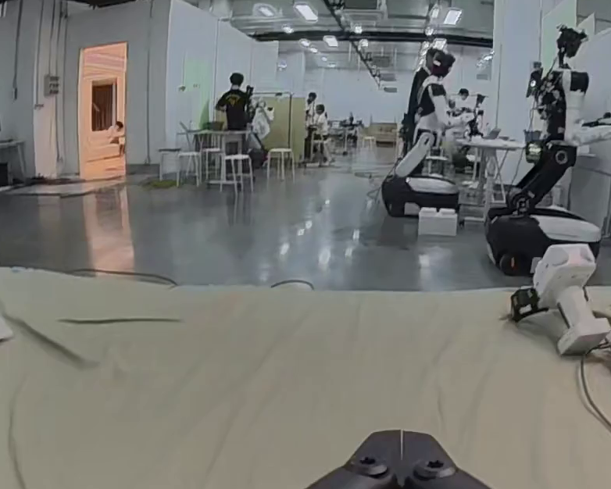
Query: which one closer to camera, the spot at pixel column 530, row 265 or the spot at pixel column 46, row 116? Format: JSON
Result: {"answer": "spot at pixel column 530, row 265"}
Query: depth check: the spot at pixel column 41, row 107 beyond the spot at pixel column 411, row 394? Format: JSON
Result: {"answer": true}
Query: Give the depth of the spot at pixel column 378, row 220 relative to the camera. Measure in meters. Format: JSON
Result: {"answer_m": 3.89}
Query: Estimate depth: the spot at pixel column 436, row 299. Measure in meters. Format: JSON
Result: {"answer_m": 0.92}
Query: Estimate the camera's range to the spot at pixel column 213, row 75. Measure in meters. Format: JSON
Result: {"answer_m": 7.25}
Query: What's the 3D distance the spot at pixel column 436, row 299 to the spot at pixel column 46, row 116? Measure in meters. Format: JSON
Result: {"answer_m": 7.75}
